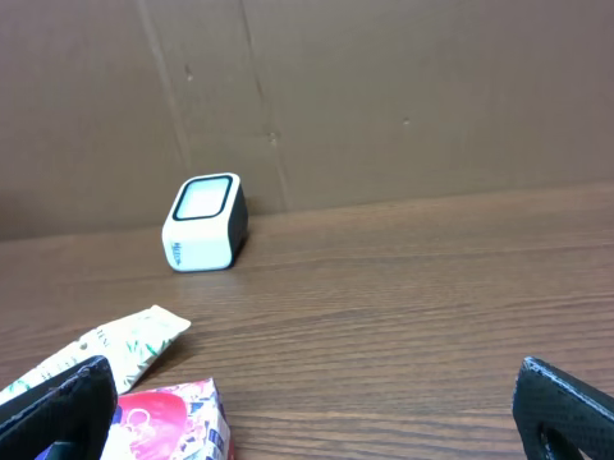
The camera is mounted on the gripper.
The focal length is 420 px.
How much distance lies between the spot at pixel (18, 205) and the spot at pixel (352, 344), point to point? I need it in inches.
27.8 in

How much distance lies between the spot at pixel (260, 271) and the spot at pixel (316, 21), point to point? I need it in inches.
13.0 in

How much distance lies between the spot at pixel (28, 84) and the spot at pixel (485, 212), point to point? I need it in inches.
27.9 in

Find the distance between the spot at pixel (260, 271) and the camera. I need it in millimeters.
510 mm

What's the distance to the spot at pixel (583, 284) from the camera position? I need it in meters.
0.383 m

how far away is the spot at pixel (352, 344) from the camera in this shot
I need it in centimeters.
36.7 cm

